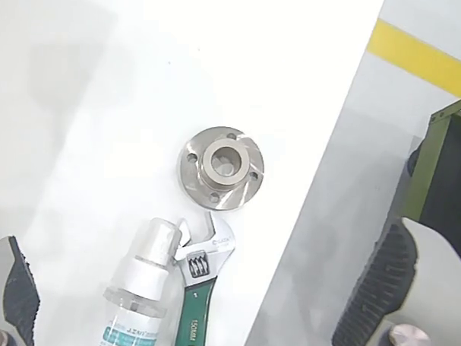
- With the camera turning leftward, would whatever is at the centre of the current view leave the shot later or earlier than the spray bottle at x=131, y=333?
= earlier
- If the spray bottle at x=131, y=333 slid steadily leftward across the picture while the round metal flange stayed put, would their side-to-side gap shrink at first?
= no
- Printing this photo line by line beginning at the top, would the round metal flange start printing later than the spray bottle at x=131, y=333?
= no
